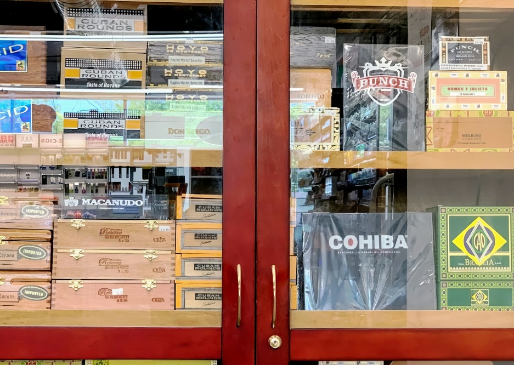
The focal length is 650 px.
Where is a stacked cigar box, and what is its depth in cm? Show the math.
Location: (114, 264)
Edge pixels: (52, 265), (174, 263)
Apparent size = sqrt((174 - 52)^2 + (265 - 263)^2) = 122 px
Physical size: about 22.1 cm
Depth = focal length * physical size / apparent size = 650 * 22.1 / 122 = 117.7 cm
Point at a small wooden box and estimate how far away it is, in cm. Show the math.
Location: (113, 295)
Edge pixels: (52, 296), (173, 295)
Apparent size = sqrt((173 - 52)^2 + (296 - 295)^2) = 121 px
Physical size: about 21.8 cm
Depth = focal length * physical size / apparent size = 650 * 21.8 / 121 = 117.1 cm
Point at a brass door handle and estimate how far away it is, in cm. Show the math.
Location: (274, 295)
Edge pixels: (274, 264), (274, 328)
Apparent size = 328 - 264 = 64 px
Physical size: about 10.9 cm
Depth = focal length * physical size / apparent size = 650 * 10.9 / 64 = 110.7 cm
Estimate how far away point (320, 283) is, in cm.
121.3
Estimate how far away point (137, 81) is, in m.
1.22
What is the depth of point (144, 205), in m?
1.20
